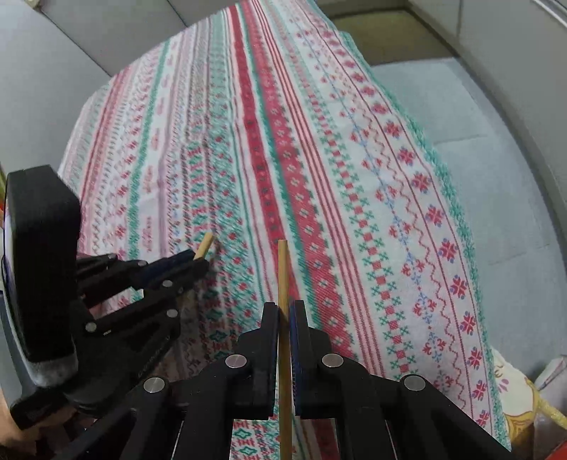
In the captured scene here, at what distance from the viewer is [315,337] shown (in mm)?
91

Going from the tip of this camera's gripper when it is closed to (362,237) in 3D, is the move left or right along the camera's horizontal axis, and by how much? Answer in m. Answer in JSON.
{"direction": "right", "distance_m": 0.058}

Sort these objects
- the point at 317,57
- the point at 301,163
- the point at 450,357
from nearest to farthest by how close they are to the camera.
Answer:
the point at 450,357, the point at 301,163, the point at 317,57

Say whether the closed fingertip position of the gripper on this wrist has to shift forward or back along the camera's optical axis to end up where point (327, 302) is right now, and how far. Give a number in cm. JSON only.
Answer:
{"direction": "forward", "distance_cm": 3.3}

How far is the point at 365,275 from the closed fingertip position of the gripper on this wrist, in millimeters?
66

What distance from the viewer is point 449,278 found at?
5.57 inches

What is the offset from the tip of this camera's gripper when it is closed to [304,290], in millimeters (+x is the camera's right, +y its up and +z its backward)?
(15, -5, -40)

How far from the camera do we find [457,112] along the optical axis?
427 mm

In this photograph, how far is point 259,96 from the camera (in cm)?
24.2

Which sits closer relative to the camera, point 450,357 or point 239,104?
point 450,357

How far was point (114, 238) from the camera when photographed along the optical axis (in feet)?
0.787

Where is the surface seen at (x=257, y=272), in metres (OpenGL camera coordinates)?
(-0.020, -0.031, -0.182)

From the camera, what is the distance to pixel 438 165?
0.550 ft

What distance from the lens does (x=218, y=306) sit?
0.183 metres

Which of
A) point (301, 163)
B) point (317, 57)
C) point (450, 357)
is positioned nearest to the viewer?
point (450, 357)

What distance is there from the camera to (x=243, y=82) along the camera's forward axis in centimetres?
26.0

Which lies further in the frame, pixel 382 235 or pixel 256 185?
pixel 256 185

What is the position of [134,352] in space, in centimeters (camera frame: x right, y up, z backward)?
(-7.3, -5.8, -8.8)

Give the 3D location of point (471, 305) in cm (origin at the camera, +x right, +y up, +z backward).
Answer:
(14.3, -5.5, -13.0)

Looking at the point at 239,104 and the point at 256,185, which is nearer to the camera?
the point at 256,185

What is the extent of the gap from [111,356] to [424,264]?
0.201 metres

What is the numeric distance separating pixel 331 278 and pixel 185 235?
0.139m

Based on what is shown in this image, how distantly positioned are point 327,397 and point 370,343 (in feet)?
0.324

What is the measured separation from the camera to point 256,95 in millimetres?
245

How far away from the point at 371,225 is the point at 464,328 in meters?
0.112

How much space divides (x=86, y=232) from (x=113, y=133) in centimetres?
20.0

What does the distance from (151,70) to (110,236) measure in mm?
399
